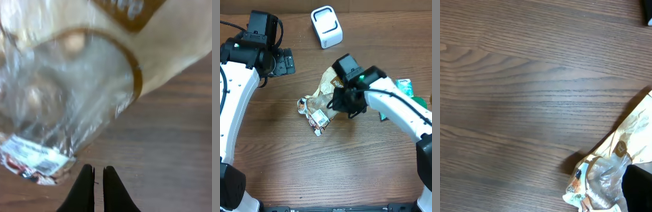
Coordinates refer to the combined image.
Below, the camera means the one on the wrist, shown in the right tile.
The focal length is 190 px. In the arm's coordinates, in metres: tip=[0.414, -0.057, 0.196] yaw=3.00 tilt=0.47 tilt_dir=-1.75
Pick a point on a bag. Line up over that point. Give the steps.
Bag: pixel (644, 146)
Where the gripper would land: (523, 130)
Offset right in the image: about 0.185 m
Offset up in the image: about -0.022 m
Image right, in the arm's axes = (cos(yaw), sin(yaw)) = (cos(3.00), sin(3.00)) = (-0.990, 0.141)
Image up, in the arm's axes = (-sin(yaw), cos(yaw)) = (-0.141, -0.990)
Move = offset right * image right + offset up * image up = 0.185 * (-0.990, 0.141) + (-0.022) * (-0.141, -0.990) = (-0.180, 0.048) m
Target = tip + move = (0.414, -0.057) + (-0.180, 0.048) = (0.234, -0.009) m
Length of the move = sqrt((-0.180)^2 + 0.048^2) = 0.186 m
Lined up to begin with (within 0.02 m)? 0.186 >= 0.02, so no
